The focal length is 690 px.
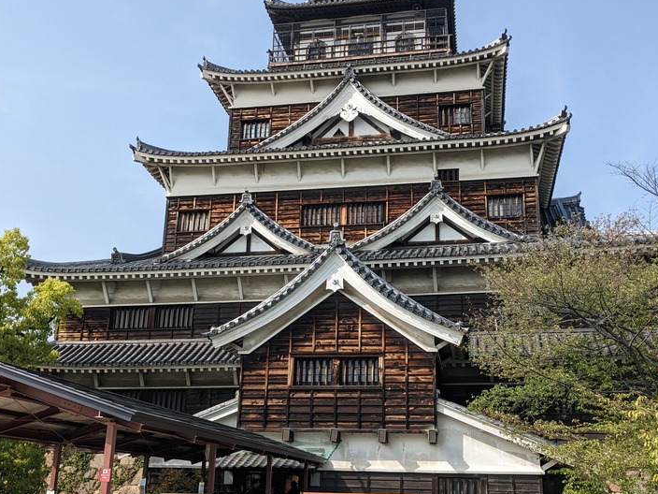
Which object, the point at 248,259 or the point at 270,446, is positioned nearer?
the point at 270,446

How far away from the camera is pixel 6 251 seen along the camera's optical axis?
1760cm

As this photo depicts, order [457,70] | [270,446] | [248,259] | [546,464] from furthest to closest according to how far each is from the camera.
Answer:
[457,70] → [248,259] → [546,464] → [270,446]

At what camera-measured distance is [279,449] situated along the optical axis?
15206 mm

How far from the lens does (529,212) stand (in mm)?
26728

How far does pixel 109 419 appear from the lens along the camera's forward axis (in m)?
10.4

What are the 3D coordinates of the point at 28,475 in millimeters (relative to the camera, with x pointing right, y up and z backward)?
(-7252, -5519, -16747)

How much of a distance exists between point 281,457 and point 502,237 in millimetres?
11982

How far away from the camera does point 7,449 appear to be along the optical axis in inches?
649

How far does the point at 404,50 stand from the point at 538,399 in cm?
1991

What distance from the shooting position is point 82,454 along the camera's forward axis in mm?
23836

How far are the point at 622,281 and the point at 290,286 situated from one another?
8.69 meters

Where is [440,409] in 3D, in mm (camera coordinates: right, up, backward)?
(3059, -4437, -18831)

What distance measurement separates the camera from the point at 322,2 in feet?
116

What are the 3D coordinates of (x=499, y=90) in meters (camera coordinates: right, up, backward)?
(8.05, 7.37, -32.80)

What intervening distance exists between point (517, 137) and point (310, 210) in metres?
8.69

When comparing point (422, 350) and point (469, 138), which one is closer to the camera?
point (422, 350)

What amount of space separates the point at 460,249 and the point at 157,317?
37.6 feet

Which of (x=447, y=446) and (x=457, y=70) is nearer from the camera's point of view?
(x=447, y=446)

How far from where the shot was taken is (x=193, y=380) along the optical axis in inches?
918

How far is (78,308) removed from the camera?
764 inches

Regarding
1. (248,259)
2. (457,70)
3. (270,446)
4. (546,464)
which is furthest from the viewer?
(457,70)

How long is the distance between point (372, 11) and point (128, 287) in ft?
61.3
